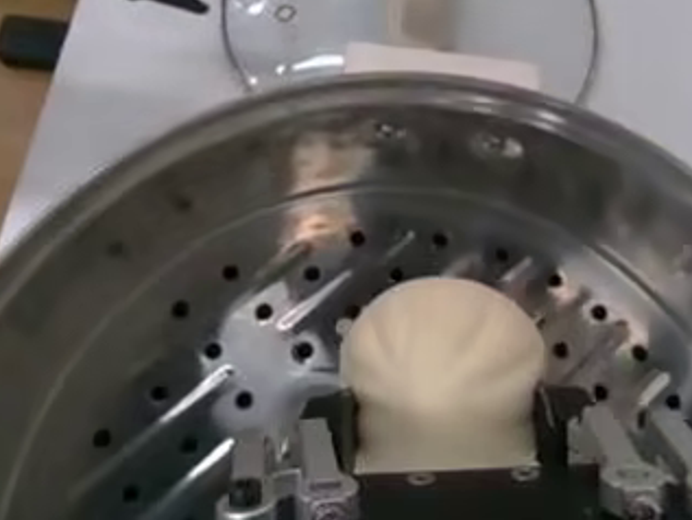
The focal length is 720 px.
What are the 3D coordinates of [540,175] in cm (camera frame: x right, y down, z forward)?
(7.6, -3.3, 27.4)

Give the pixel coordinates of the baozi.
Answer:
[442, 368]

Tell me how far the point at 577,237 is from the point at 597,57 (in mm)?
272

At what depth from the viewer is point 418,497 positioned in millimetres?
158

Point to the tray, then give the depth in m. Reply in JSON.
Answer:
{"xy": [145, 457], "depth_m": 0.269}

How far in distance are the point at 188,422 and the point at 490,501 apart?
14.9 cm

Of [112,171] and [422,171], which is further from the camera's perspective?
[422,171]

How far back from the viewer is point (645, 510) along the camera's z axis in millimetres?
144

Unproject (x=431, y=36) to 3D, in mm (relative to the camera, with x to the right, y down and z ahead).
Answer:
(58, -150, 475)

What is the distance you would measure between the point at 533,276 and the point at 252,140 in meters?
0.128

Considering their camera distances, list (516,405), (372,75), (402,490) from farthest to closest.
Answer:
(372,75)
(516,405)
(402,490)

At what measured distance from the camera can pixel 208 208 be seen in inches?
11.06

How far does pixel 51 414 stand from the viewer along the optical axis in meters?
0.262

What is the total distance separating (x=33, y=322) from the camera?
0.239 metres

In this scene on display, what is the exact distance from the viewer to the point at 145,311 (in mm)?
283

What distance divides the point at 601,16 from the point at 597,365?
0.350 metres

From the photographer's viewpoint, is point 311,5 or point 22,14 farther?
point 22,14

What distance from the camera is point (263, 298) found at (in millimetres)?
291

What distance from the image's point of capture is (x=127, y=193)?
23.7 cm
